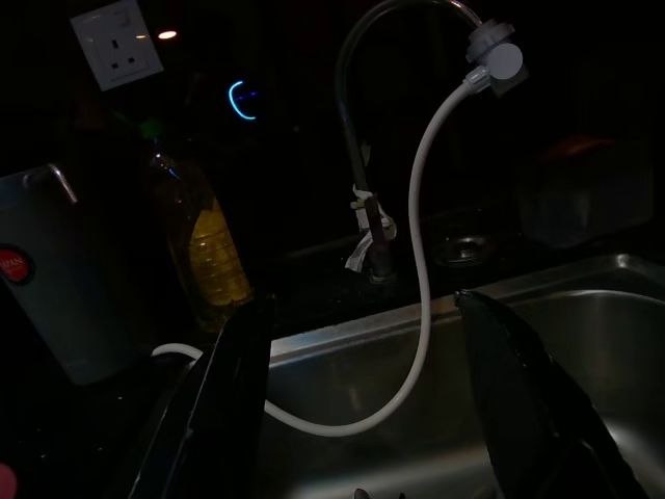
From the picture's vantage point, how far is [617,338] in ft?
1.371

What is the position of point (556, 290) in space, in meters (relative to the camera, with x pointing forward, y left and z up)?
(0.442, -0.238, -0.053)

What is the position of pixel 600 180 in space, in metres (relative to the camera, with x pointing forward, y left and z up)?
(0.444, -0.286, 0.064)

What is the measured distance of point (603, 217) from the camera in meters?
0.456

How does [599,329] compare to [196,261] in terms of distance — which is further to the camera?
[196,261]

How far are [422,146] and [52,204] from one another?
14.23 inches

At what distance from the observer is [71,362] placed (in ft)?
1.466

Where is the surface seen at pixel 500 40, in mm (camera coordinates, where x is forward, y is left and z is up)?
(346, -140, 166)

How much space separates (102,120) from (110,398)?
1.063 ft

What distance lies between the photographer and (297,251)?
55.8 centimetres

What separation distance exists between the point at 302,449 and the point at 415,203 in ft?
0.995

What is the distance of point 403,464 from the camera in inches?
18.76

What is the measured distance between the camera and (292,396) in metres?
0.466

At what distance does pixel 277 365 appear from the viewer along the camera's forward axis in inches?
18.20

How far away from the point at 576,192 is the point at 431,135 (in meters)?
0.193

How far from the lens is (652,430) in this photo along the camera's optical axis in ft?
1.335

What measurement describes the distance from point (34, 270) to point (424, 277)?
0.393m

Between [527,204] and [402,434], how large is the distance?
30.1 centimetres

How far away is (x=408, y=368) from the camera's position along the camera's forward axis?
0.463 meters

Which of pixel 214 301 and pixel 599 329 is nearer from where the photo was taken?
pixel 599 329
